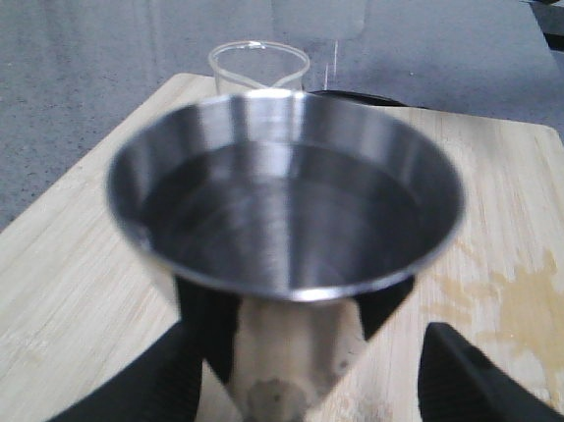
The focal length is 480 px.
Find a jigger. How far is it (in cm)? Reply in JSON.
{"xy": [285, 213], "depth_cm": 9.3}
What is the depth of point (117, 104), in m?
0.362
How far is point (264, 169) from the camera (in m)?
0.090
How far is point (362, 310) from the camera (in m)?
0.060
